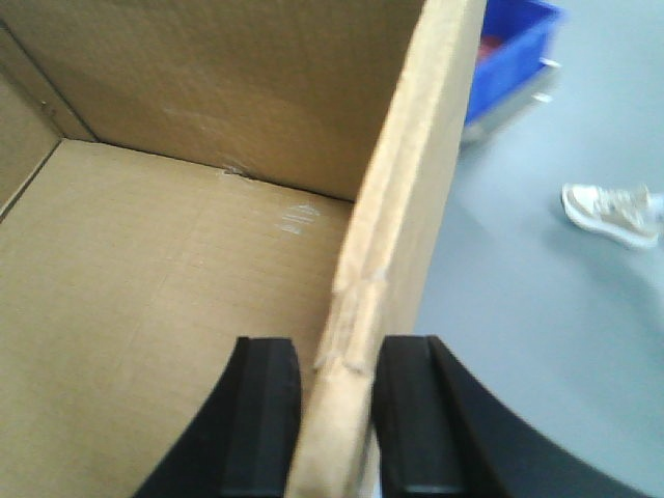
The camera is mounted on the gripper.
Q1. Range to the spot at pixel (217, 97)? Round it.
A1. about 28 cm

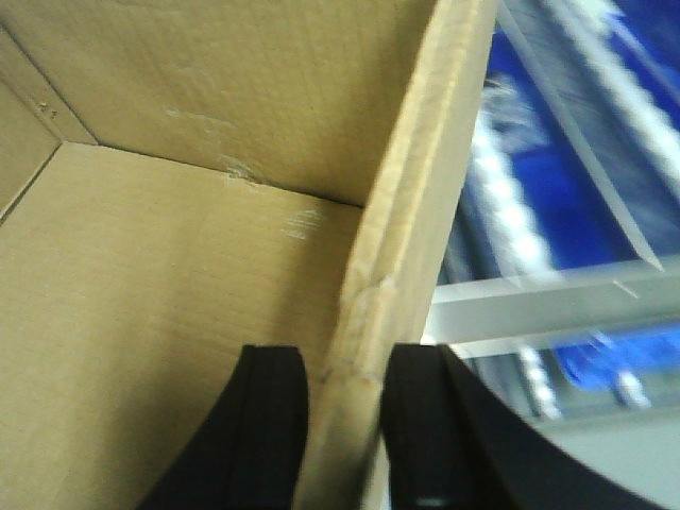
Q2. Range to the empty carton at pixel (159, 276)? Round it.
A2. about 32 cm

